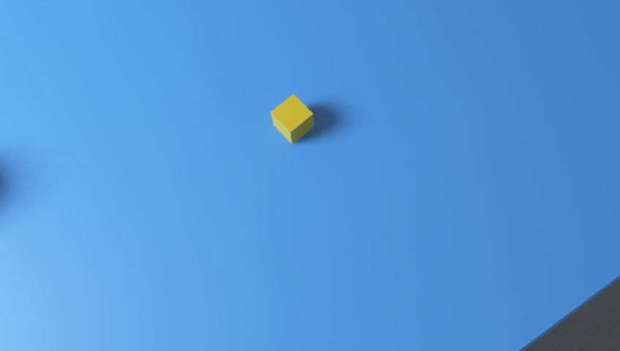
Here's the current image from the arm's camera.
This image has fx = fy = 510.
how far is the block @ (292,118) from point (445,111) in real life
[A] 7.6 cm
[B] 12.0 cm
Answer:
B
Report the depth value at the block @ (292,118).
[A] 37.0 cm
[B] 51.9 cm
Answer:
A
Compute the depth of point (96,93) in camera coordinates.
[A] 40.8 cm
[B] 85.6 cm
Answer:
A
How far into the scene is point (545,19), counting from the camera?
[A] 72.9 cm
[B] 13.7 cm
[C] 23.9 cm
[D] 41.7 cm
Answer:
D
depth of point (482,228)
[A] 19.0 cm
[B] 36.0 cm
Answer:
B
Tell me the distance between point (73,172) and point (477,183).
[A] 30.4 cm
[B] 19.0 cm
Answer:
A
